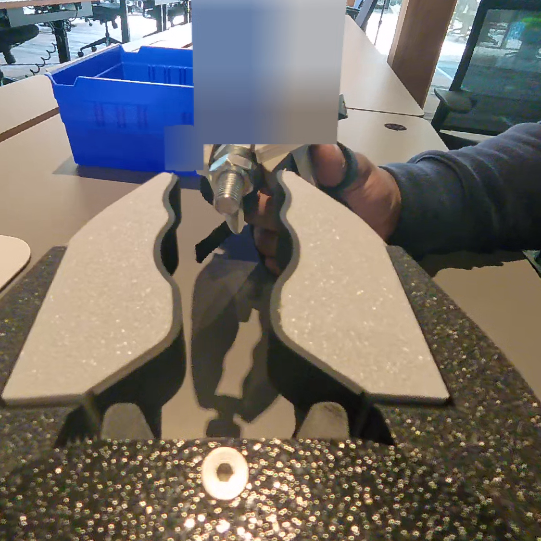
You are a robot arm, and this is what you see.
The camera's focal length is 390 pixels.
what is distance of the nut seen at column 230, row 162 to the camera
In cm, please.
14.7 centimetres, roughly.
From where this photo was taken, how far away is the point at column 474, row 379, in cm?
Looks like 7.2 centimetres.
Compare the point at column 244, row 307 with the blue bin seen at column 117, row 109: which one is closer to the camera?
That would be the point at column 244, row 307.
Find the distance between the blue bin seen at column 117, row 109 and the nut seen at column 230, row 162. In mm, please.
roughly 280 millimetres
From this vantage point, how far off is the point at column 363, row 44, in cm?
Roughly 136.8 centimetres.
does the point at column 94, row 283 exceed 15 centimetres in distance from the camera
No
